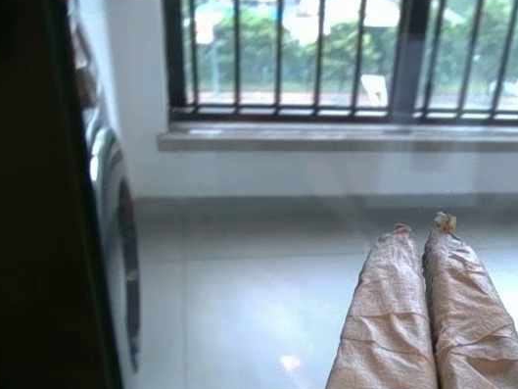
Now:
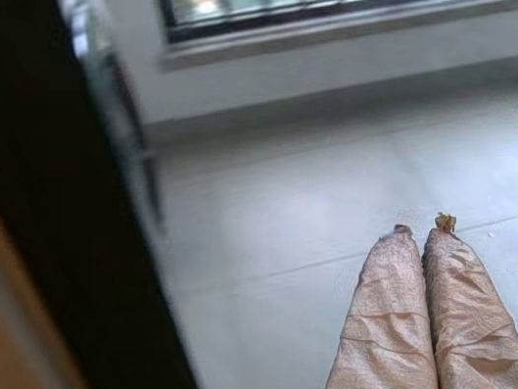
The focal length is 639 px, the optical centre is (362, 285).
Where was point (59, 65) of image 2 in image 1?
[79, 308]
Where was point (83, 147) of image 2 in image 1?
[85, 386]
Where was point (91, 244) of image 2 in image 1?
out of view
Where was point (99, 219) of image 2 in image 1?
out of view
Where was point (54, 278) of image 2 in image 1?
out of view
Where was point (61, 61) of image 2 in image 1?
[83, 305]
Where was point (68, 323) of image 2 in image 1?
out of view
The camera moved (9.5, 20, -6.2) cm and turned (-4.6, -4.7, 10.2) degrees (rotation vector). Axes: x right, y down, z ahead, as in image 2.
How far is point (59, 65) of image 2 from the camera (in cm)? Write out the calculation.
Match in image 1: (79, 308)
Lens distortion: small
Without the rotation = (79, 308) rotated by (4.6, 4.7, -10.2) degrees = (144, 301)
Disparity in y = 301 - 65 = 236 px
Pixels from centre = 301 - 285 = 16 px
Depth = (focal length · move down - pixels from centre · move ahead) / disparity = (639 · 20 - 16 · (-6.2)) / 236 = (12780 - (-99.2)) / 236 = 12879.2 / 236 = 54.6 cm
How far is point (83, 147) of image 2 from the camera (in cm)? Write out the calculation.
Match in image 1: (85, 386)
Lens distortion: small
Without the rotation = (85, 386) rotated by (4.6, 4.7, -10.2) degrees = (165, 373)
Disparity in y = 373 - 147 = 226 px
Pixels from centre = 373 - 285 = 88 px
Depth = (focal length · move down - pixels from centre · move ahead) / disparity = (639 · 20 - 88 · (-6.2)) / 226 = (12780 - (-545.6)) / 226 = 13325.6 / 226 = 59.0 cm
